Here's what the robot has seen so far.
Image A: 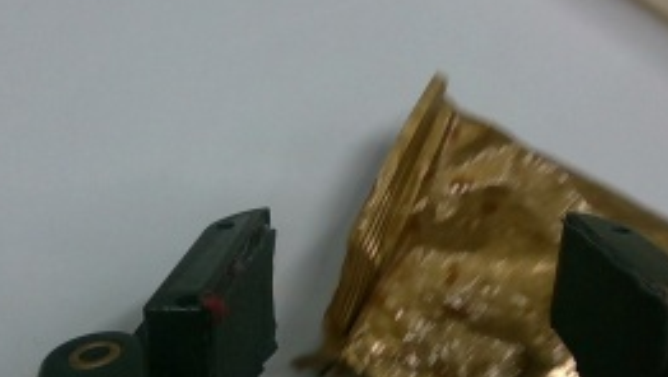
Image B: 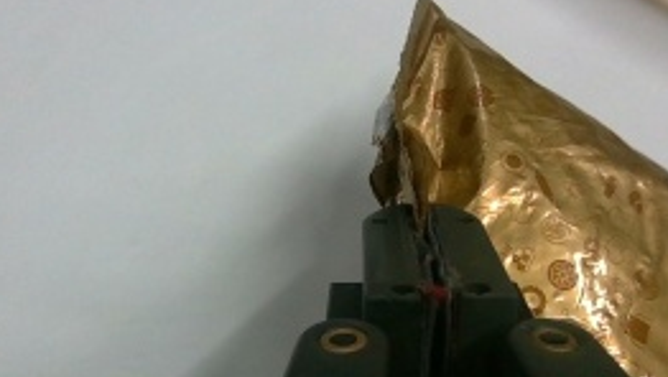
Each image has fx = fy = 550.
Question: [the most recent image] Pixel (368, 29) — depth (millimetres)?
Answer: That's 215 millimeters.

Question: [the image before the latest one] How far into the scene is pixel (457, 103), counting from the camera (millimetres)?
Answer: It's roughly 188 millimeters from the lens.

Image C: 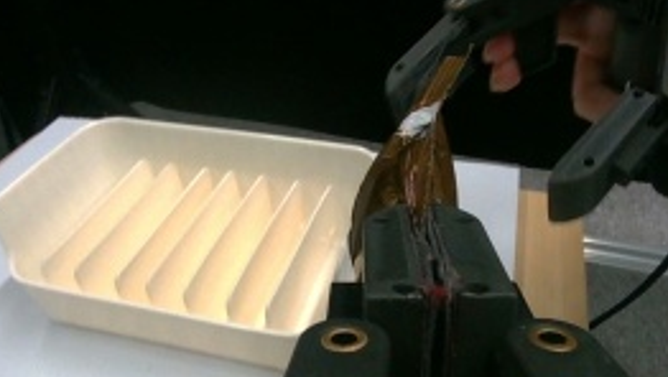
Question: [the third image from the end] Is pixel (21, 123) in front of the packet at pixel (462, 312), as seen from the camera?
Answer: no

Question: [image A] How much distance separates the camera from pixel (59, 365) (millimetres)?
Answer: Roughly 64 millimeters.

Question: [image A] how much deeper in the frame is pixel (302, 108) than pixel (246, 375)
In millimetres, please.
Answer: Roughly 92 millimeters.

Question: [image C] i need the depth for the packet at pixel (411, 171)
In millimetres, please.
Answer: It's about 112 millimeters away.

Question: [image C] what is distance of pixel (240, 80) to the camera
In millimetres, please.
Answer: Depth: 1167 millimeters.

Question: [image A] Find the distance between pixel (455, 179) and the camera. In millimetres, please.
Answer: Roughly 124 millimeters.

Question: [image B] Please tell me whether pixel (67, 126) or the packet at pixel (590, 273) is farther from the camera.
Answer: Farther: pixel (67, 126)

